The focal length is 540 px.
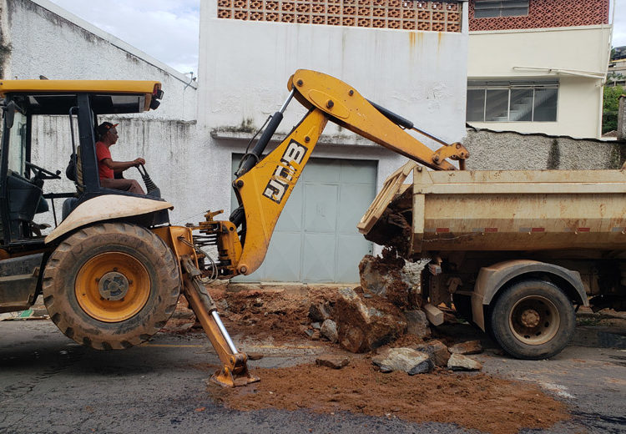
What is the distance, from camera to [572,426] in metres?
3.73

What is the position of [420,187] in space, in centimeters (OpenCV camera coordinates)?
(111, -31, 555)

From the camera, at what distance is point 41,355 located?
5.47 m

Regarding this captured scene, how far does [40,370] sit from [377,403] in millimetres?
3094

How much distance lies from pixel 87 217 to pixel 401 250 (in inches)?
139

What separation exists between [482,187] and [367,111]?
143 cm

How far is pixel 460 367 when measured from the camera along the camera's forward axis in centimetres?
499

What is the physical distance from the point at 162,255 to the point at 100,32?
29.4 feet

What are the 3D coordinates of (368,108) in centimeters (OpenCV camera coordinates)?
(59, -115, 575)

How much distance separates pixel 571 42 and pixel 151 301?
53.9 feet

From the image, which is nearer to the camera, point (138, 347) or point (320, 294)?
point (138, 347)

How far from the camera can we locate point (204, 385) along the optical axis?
14.7 ft

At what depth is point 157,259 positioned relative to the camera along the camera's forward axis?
15.1 ft

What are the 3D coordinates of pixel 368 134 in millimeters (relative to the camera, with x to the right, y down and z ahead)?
(591, -876, 5730)

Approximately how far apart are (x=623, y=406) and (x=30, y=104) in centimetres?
578

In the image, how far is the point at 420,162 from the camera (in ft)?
19.3

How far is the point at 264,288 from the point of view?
9133 mm

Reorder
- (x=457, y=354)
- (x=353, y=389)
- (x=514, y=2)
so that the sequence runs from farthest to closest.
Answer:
(x=514, y=2) → (x=457, y=354) → (x=353, y=389)

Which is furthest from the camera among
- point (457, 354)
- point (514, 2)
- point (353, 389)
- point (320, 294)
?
point (514, 2)

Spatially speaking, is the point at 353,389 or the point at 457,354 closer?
the point at 353,389

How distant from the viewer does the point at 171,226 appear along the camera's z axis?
5.09 m

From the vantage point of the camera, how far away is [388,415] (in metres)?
3.85
